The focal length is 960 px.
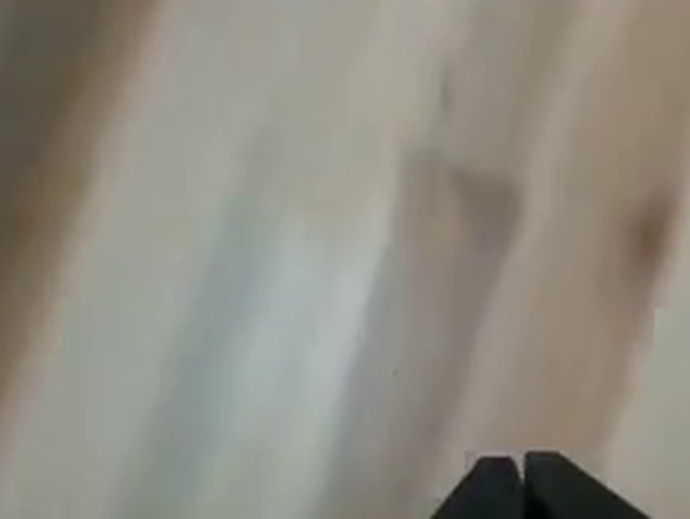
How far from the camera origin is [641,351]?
27.6cm

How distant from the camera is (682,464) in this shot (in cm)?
26.8

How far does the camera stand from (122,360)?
1.000 feet

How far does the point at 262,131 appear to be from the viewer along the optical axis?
31.2cm

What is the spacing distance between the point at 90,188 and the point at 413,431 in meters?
0.131

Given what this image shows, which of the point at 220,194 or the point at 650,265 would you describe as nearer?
the point at 650,265

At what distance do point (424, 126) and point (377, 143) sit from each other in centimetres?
1.6

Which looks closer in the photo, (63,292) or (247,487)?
(247,487)

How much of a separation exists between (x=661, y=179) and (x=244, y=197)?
12.9 centimetres

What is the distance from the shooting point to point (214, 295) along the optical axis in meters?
0.304

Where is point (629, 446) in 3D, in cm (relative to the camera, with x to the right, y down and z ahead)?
(8.3, 5.4, 27.2)

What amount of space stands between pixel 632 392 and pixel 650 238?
4.7 centimetres

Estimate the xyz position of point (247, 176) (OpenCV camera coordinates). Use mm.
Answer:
(-30, -26, 310)

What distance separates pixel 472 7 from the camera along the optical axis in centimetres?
30.8

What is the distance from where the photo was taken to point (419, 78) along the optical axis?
307 mm

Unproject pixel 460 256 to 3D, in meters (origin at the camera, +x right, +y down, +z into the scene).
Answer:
(0.036, -0.001, 0.292)

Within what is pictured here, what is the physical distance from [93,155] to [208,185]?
0.040 meters

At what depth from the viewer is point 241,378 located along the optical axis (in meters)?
0.297

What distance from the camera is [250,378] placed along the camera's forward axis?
296mm

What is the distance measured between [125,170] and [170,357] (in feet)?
0.206
